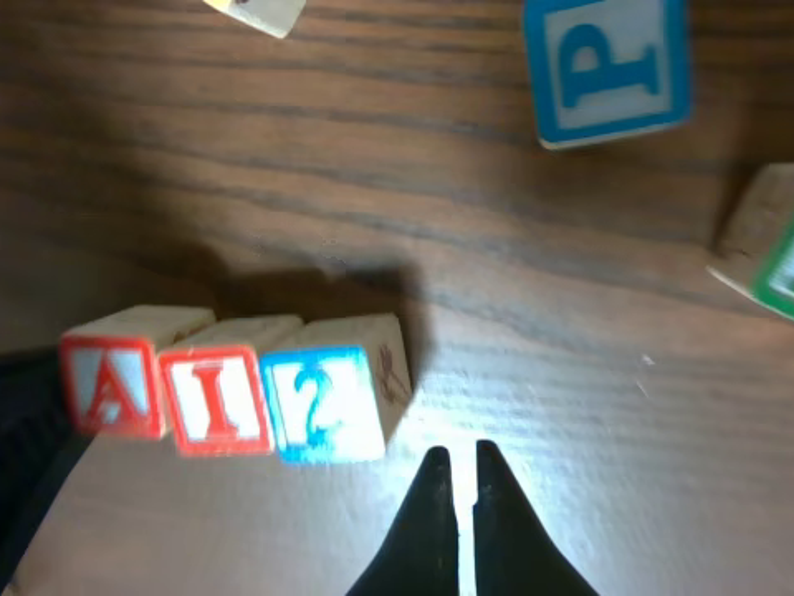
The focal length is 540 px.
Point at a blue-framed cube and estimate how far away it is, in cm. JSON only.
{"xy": [607, 50], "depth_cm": 10.6}
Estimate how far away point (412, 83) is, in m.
0.143
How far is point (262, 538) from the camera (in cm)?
18.7
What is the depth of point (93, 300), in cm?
17.7
